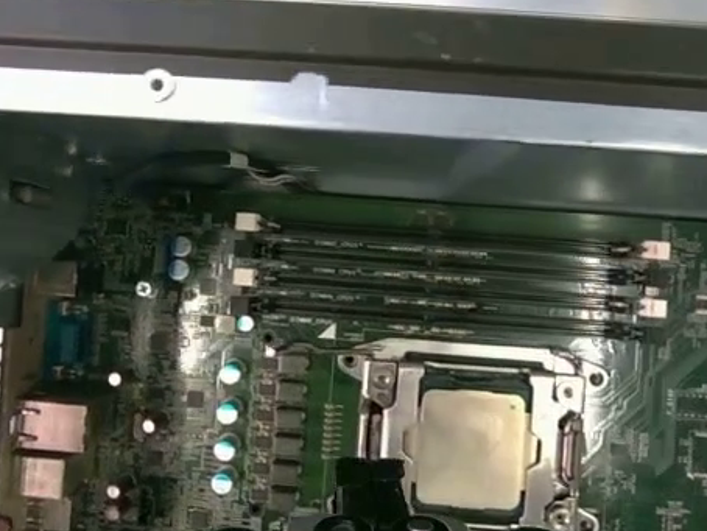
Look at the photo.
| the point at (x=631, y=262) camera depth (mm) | 233 |
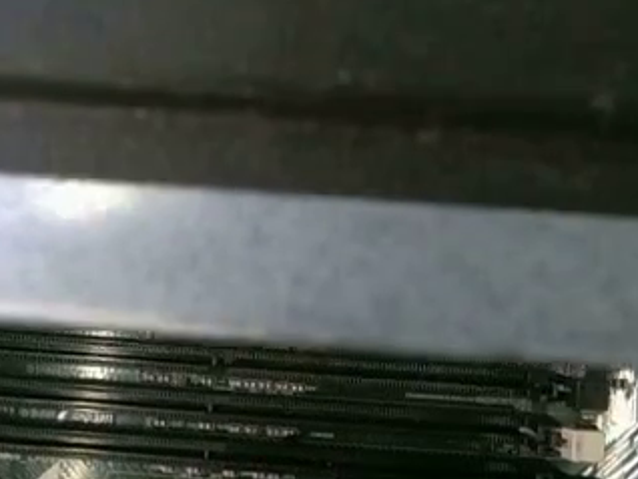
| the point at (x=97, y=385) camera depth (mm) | 181 |
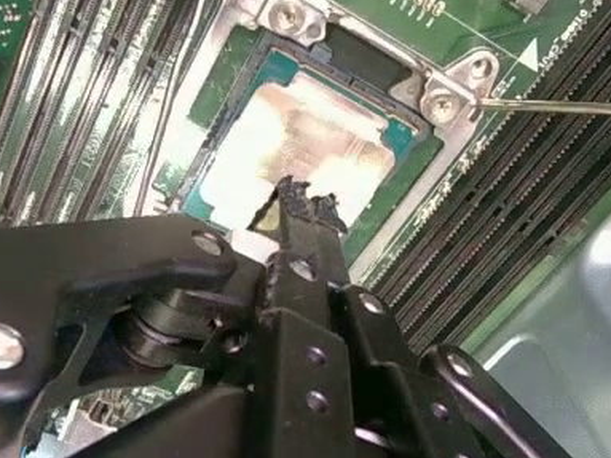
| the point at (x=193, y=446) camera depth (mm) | 71 |
